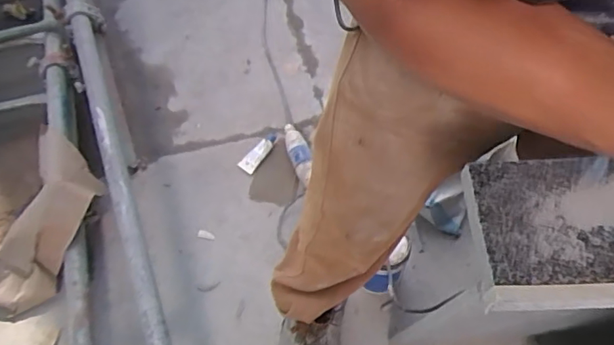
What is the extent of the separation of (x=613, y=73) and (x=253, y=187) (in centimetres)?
97.6

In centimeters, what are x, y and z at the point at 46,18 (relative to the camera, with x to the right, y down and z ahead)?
(-57.0, -33.8, 115.0)

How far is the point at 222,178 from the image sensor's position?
122.3 centimetres

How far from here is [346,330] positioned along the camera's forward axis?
104.0 centimetres

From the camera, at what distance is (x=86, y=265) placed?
3.473 ft

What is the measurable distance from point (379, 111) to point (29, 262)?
915mm

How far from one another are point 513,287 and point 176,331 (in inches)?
32.98

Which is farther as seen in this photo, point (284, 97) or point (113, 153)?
point (284, 97)

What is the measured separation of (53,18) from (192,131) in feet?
1.286

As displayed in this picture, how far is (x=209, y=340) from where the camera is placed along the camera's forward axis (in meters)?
1.041

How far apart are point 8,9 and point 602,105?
55.80 inches

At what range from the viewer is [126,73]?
52.22 inches

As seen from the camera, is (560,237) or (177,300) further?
(177,300)

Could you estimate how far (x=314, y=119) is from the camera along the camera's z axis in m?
1.294

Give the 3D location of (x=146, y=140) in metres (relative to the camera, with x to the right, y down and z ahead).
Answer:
(-0.385, -0.078, 1.258)

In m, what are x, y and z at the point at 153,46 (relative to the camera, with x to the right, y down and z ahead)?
(-0.393, -0.323, 1.350)

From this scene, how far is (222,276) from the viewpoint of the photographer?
111.4 centimetres

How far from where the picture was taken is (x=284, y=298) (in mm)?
885

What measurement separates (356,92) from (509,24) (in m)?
0.237

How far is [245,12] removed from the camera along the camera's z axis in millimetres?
1444

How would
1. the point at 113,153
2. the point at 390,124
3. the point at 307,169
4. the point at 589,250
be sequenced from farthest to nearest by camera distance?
the point at 307,169, the point at 113,153, the point at 390,124, the point at 589,250

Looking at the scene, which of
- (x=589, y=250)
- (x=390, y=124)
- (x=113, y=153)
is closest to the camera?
(x=589, y=250)

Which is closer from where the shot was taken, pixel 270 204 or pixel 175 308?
pixel 175 308
